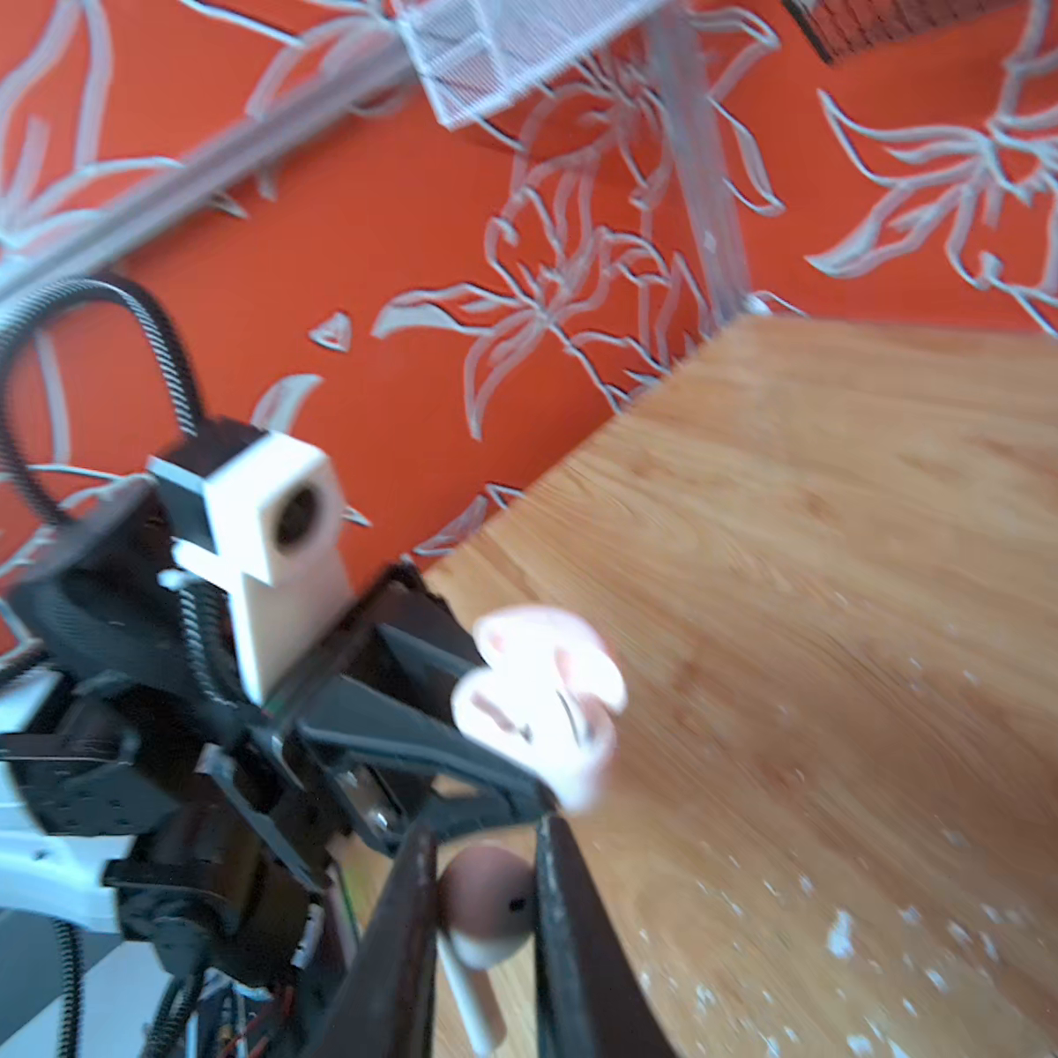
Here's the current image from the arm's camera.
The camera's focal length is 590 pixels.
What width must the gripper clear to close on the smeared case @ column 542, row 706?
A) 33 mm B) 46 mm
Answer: B)
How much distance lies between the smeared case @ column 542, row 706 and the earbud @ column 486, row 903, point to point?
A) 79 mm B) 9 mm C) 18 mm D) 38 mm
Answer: A)
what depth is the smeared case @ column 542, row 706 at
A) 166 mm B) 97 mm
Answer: A)
